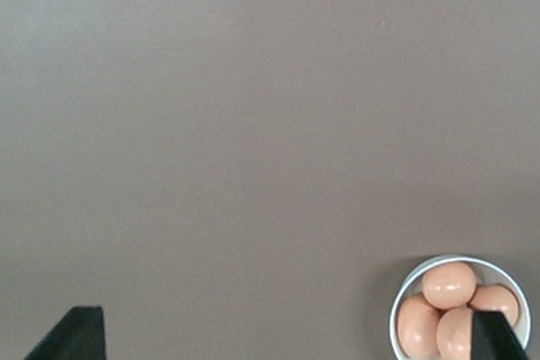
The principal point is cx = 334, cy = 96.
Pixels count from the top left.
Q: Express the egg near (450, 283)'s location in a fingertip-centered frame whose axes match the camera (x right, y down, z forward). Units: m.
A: [0.107, 0.096, 0.355]
